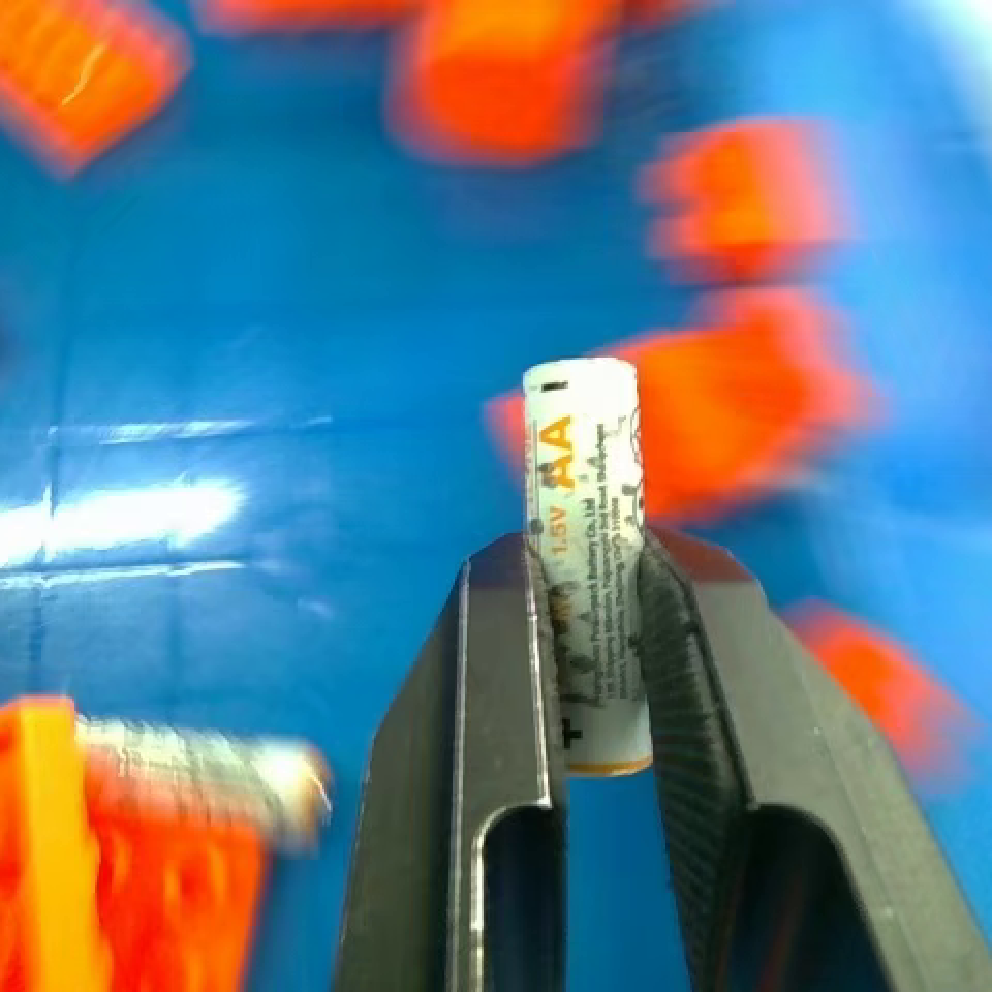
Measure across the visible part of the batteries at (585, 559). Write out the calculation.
Physical size ≈ 4.7 cm
Opposite edges: (580, 358), (592, 773)
Size in pixels = √((592 - 580)² + (773 - 358)²) = 415 px
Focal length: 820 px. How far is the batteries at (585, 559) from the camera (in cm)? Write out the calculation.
Distance = focal length · physical size / size in pixels = 820 · 4.7 / 415 = 9.3 cm
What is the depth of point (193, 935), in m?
0.119
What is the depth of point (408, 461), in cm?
16.1
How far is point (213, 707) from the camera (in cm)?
14.2
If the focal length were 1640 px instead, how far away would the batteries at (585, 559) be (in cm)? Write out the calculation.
Distance = focal length · physical size / size in pixels = 1640 · 4.7 / 415 = 18.6 cm
